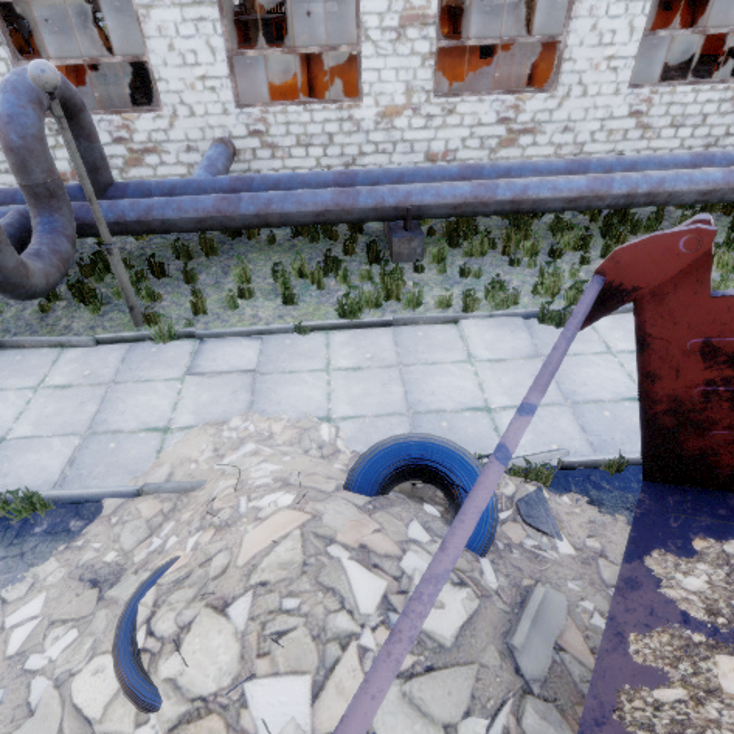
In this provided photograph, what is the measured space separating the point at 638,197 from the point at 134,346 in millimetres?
8815

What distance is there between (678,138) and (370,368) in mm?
11213

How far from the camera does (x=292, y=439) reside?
5.76m

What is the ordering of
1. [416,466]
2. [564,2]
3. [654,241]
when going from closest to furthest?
1. [654,241]
2. [416,466]
3. [564,2]

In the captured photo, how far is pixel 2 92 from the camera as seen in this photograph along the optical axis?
23.4 feet

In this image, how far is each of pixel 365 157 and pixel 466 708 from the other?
476 inches

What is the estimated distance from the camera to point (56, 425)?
242 inches

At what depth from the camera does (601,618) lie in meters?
3.85

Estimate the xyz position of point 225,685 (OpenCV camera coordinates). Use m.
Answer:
(-0.89, 2.01, 2.92)

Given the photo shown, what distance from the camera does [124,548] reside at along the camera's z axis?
4.62 metres

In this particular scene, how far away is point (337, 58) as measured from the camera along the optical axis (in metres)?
14.2

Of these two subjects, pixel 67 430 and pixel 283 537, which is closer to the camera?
pixel 283 537

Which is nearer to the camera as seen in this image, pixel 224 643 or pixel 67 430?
pixel 224 643

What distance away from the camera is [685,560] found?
9.18 feet

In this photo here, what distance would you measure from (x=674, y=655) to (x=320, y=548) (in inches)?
86.9

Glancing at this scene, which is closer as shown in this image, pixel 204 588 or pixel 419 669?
pixel 419 669

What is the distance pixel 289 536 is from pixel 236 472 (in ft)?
5.16

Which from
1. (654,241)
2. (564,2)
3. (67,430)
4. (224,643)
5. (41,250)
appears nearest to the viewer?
(654,241)

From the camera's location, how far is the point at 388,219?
358 inches

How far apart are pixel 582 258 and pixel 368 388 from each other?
5.14 m

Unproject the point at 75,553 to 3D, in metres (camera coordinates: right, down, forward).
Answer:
(-2.82, 1.81, 4.59)

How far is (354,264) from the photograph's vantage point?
9.53 metres

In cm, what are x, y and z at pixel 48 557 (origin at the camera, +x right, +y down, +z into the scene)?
(-310, 187, 462)
